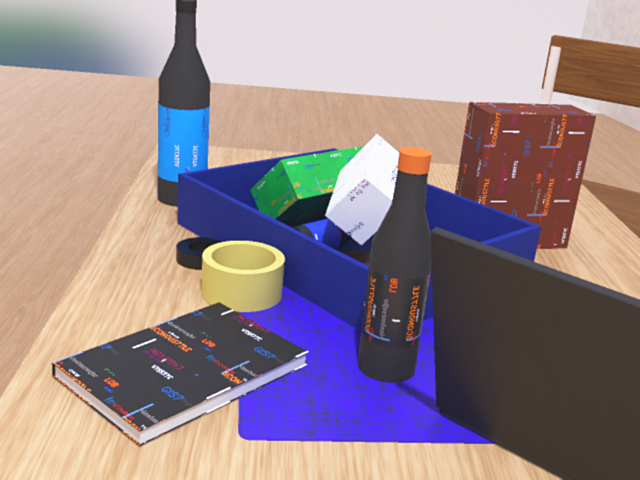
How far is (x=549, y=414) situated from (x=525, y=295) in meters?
0.116

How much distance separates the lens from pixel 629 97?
2.159 metres

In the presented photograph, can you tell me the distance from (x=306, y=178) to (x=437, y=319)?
0.463 m

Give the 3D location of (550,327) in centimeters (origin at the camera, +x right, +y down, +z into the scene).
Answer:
(17.4, 6.6, 59.5)

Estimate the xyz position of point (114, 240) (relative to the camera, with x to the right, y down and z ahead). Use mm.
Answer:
(-277, 1, 1063)

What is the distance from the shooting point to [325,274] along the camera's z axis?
0.910 meters

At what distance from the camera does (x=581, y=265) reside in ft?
3.679

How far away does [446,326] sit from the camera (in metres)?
0.675

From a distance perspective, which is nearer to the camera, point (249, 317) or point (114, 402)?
point (114, 402)

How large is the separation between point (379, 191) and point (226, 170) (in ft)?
0.960

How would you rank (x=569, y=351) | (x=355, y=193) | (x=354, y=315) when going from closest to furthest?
1. (x=569, y=351)
2. (x=354, y=315)
3. (x=355, y=193)

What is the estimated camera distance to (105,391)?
0.706m

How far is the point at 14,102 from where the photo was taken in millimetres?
4417

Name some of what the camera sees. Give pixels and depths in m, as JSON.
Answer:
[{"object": "box", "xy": [527, 163], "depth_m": 1.104}]

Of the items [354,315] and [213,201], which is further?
[213,201]

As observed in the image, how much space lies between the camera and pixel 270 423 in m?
0.710

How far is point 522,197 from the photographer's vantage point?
1.123 metres

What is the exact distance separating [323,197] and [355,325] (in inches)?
11.17
